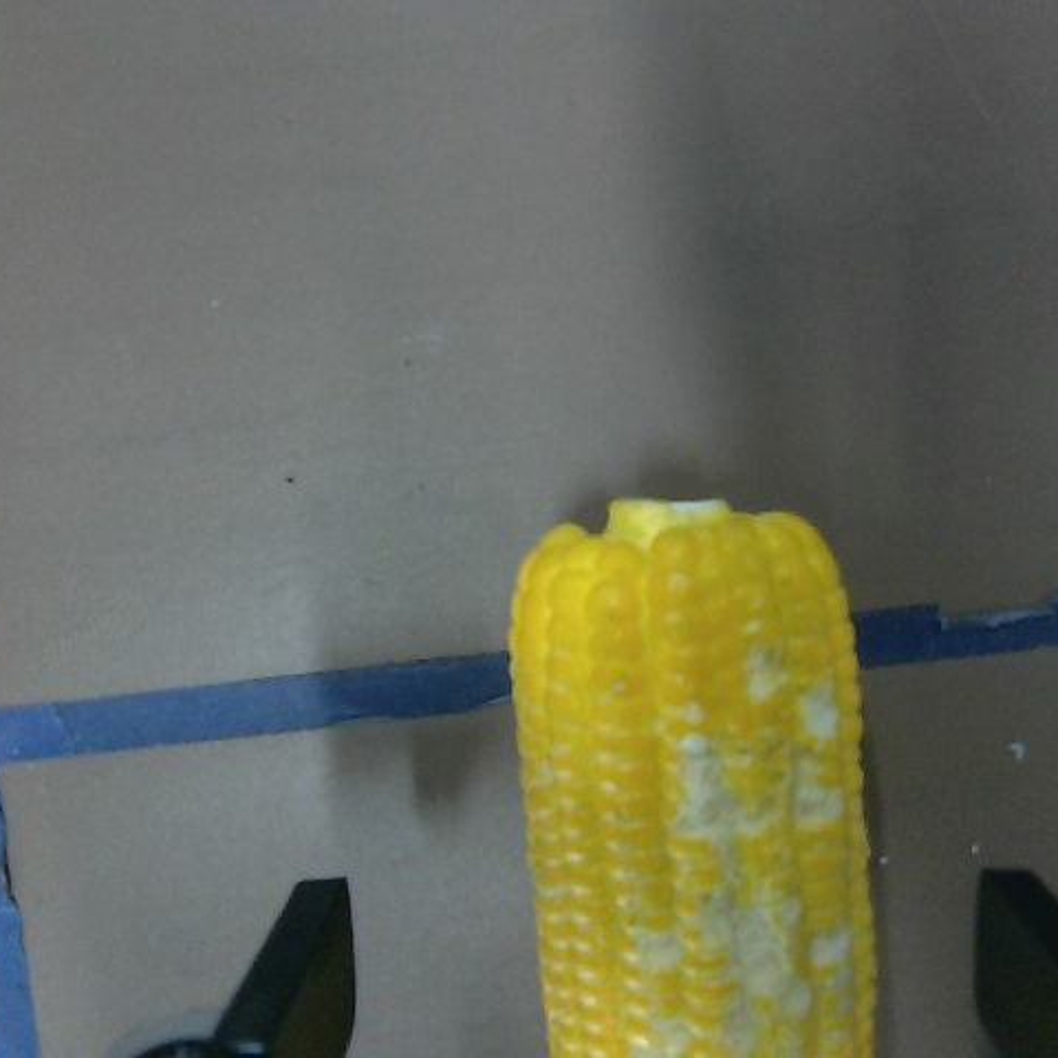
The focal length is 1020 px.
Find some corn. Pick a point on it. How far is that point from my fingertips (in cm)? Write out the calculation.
Where the fingertips would meet: at (655, 898), depth ≈ 16.0 cm
Corn: at (686, 677), depth ≈ 13.3 cm
Ahead = object depth - fingertip depth = 13.3 - 16.0 = -2.7 cm
Right of the fingertips ≈ 0.2 cm
Down from the fingertips ≈ -3.9 cm
Straight-line distance = √(ahead² + right² + down²) = √((-2.7)² + 0.2² + (-3.9)²) = 4.7 cm
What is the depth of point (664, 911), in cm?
13.4
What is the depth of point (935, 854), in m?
0.179
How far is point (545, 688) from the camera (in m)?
0.142
